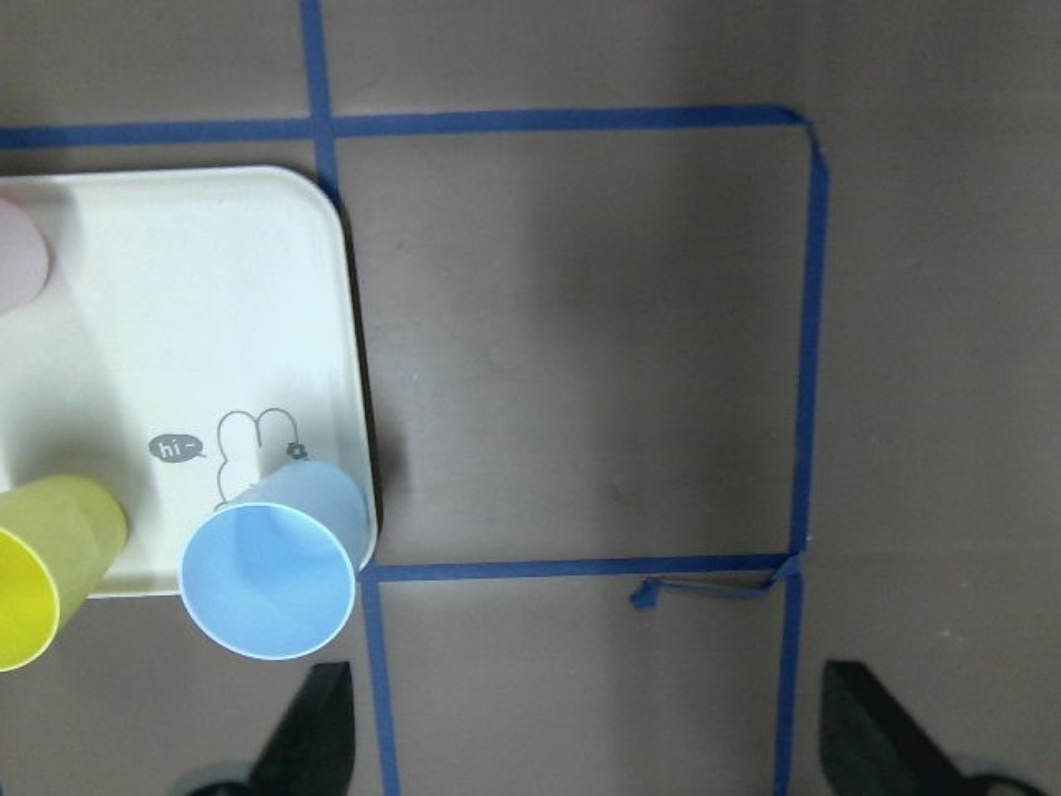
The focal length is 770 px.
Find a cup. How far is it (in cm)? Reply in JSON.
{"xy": [267, 567], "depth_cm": 39.0}
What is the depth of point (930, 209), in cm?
38.1
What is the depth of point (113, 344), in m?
0.390
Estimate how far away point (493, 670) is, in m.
0.446
